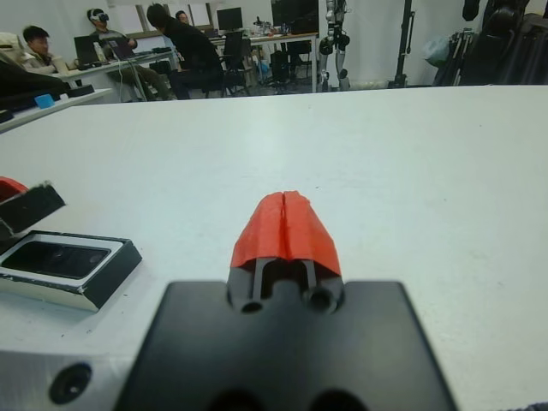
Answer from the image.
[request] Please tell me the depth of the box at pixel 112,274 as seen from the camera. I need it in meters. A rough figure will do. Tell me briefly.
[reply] The box at pixel 112,274 sits 0.18 meters from the camera.
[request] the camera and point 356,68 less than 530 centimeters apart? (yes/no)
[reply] Yes
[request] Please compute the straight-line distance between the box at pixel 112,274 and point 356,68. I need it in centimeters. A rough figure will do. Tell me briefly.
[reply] The box at pixel 112,274 and point 356,68 sit about 366 centimeters from each other.
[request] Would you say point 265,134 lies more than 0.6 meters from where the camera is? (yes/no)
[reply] No
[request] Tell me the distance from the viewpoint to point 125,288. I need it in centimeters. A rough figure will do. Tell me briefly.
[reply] Measured from the camera, point 125,288 is 18 centimeters away.
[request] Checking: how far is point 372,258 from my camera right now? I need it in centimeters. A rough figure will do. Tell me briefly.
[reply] The estimated depth of point 372,258 from the camera is 18 centimeters.
